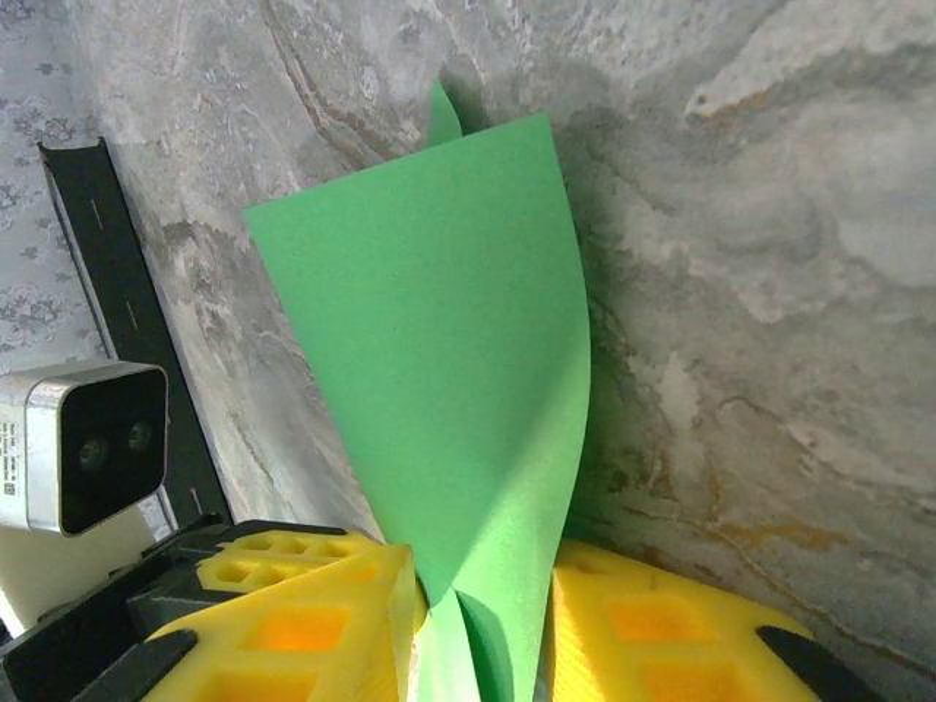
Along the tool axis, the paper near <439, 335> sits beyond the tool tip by 0.7 cm.
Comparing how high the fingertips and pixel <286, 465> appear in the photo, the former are lower.
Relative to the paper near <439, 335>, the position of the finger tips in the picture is lower.
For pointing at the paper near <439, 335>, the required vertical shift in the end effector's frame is up.
